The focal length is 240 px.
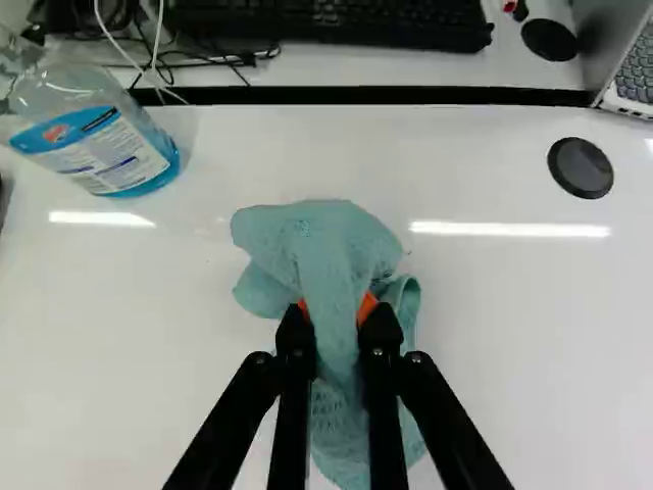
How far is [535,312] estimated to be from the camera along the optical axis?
26.8 centimetres

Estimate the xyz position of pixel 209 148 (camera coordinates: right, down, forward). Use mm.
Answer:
(-164, -137, 316)

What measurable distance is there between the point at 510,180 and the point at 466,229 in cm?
9.2

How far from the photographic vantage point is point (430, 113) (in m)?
0.328

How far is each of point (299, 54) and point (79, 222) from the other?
1.190 ft

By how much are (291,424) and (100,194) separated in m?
0.342

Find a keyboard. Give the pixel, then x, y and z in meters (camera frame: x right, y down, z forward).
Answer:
(336,18), at (0.001, -0.311, 0.317)

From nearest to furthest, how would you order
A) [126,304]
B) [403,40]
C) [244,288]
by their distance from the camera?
1. [244,288]
2. [126,304]
3. [403,40]

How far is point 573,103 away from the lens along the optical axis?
334 mm

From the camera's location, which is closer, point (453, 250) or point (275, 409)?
point (275, 409)

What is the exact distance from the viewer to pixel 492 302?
270mm

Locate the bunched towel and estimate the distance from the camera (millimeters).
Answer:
(324, 245), 119 millimeters

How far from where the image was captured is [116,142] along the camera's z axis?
228 mm

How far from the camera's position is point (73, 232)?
289 millimetres

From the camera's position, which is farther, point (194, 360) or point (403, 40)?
point (403, 40)

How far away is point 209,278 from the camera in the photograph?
27.7 centimetres

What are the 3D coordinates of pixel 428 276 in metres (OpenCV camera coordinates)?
(0.105, 0.025, 0.277)

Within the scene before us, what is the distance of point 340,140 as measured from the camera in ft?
1.046

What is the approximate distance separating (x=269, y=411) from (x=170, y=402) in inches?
4.05
